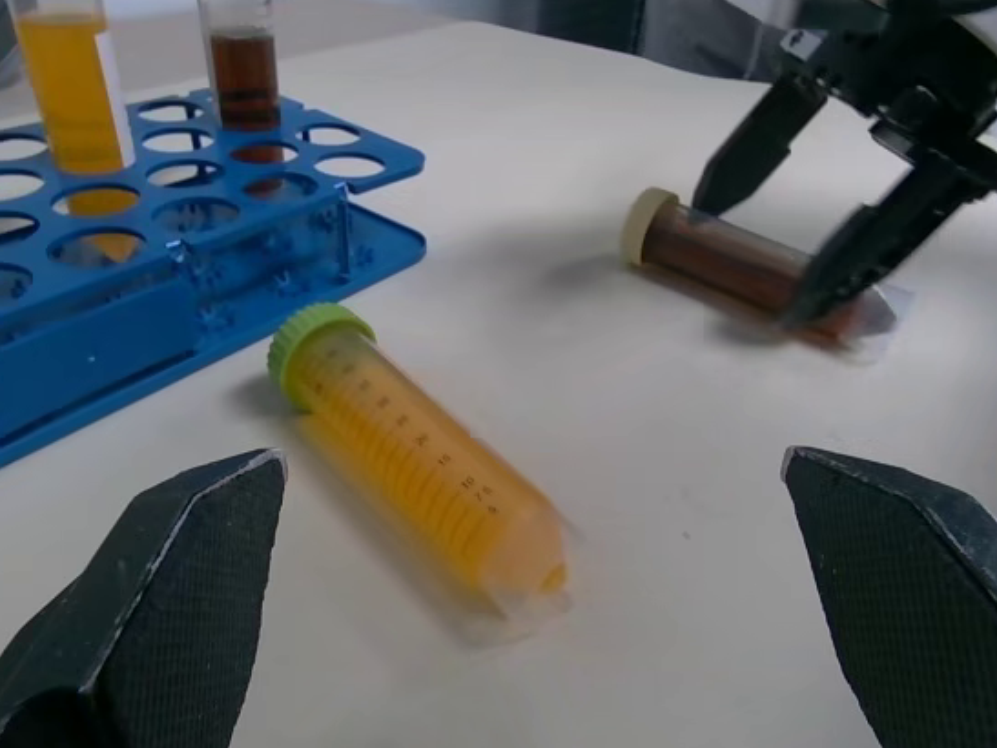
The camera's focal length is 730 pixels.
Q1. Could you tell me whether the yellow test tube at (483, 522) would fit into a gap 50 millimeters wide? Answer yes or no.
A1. yes

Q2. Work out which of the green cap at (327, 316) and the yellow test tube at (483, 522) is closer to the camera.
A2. It looks like the yellow test tube is nearer.

